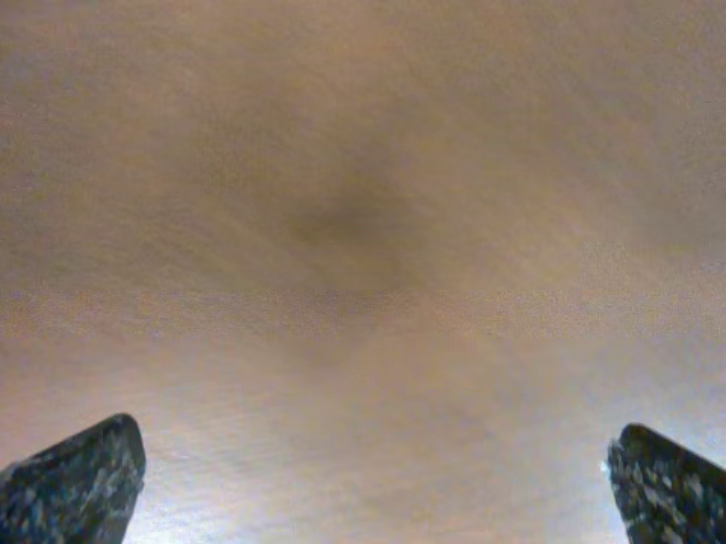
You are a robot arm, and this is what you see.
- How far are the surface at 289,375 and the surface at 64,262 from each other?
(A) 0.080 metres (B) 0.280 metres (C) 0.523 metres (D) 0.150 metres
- A
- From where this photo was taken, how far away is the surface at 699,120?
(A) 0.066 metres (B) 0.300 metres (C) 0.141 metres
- C
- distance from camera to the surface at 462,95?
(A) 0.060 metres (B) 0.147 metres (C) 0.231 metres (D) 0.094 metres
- B
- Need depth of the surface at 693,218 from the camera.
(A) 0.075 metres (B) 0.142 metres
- B
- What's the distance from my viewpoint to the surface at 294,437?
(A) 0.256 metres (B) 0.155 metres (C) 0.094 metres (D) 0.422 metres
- B
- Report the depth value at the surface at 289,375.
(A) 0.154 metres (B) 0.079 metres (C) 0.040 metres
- A
